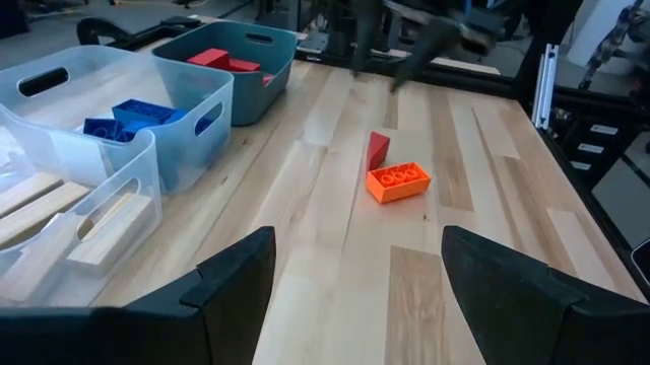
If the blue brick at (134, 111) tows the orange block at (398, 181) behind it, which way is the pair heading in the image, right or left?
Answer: left
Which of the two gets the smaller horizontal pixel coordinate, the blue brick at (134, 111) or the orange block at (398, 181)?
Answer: the blue brick
